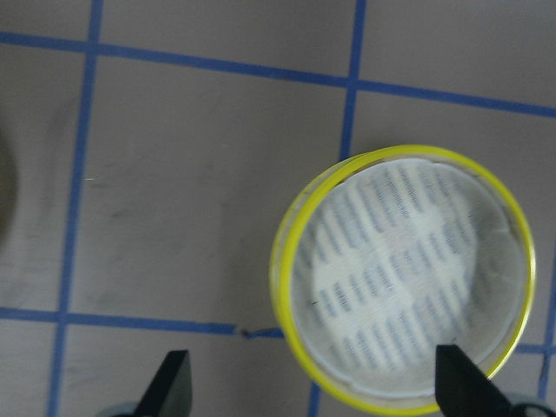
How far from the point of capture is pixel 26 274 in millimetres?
352

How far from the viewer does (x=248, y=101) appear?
1.211ft

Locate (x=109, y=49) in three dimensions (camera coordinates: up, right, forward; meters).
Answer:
(0.139, -0.154, 0.354)

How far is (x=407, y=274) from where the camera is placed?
1.261ft

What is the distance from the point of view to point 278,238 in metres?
0.361

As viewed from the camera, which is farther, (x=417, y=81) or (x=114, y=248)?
(x=417, y=81)

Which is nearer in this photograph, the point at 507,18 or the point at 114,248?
the point at 114,248

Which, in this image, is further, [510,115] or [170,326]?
[510,115]

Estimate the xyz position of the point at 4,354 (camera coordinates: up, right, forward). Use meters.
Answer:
(-0.131, -0.246, 0.352)

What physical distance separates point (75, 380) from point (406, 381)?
30.7 cm

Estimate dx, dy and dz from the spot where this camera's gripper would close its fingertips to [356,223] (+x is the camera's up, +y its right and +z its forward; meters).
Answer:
(0.044, 0.057, 0.210)

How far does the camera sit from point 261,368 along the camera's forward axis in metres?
0.380

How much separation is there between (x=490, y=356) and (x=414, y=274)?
0.099 metres

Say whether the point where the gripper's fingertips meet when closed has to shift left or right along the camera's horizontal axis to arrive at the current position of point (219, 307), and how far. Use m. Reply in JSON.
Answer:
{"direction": "left", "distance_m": 0.070}

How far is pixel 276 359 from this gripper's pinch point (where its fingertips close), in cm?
23.9

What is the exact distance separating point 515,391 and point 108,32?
0.530 meters

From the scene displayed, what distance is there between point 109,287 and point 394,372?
27.9cm

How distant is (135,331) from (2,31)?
28.7cm

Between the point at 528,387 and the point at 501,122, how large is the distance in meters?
0.276

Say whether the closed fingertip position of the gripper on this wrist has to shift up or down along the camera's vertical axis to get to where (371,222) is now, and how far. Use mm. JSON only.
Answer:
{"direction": "up", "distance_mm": 44}

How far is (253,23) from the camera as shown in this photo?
367mm

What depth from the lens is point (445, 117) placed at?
1.290ft

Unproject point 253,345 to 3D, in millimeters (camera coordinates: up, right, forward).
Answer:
(-132, -28, 379)

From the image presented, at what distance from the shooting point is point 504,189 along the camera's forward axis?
0.343 meters

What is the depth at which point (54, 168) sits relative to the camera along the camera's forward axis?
352 mm
